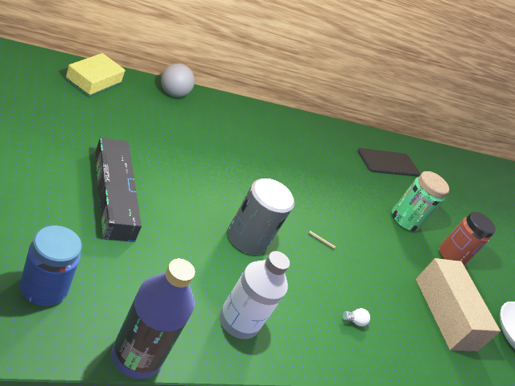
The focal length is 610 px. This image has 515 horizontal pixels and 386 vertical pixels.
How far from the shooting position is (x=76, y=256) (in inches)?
28.75

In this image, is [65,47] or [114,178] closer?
[114,178]

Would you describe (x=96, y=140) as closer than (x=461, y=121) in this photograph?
Yes

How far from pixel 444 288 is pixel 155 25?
73.3 centimetres

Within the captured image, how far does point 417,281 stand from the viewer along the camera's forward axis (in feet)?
3.664

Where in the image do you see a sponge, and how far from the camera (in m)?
(94, 75), 1.110 m

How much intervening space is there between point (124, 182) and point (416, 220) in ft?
1.926

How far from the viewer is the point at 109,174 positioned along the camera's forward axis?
36.90 inches

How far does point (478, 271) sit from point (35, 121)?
0.886m

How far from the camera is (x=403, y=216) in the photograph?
120.8 cm

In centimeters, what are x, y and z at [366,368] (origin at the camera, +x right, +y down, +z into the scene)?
(16.5, 26.5, 91.7)

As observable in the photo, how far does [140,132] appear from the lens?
110.3cm

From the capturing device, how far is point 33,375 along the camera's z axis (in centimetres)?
70.2

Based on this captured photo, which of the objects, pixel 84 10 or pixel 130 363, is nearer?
pixel 130 363

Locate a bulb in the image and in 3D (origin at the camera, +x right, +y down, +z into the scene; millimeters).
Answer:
[357,317], at (158, 196, 958)

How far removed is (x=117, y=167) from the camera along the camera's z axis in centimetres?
95.6

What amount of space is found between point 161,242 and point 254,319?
200mm

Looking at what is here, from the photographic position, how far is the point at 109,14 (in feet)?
3.795

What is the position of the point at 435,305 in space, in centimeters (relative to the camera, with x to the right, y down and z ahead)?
(31.3, 19.7, 106.6)
